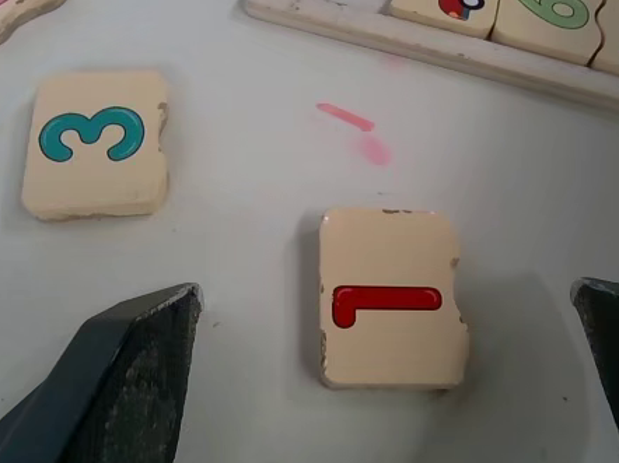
(1) Can you tell how far pixel 581,347 is from the camera?
Solution: 104 millimeters
(2) Estimate the distance that separates pixel 581,347 and pixel 170,174.
Solution: 92 millimeters
(3) Of pixel 391,32 and pixel 170,174, which is a longer way from the camera?
Solution: pixel 391,32
